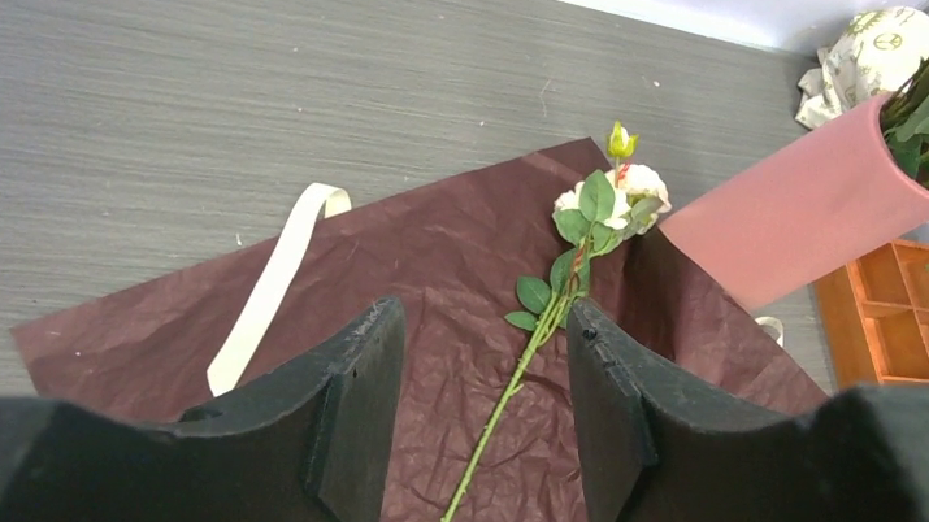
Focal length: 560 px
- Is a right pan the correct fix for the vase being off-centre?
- Yes
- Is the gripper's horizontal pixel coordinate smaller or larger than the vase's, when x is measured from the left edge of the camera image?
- Smaller
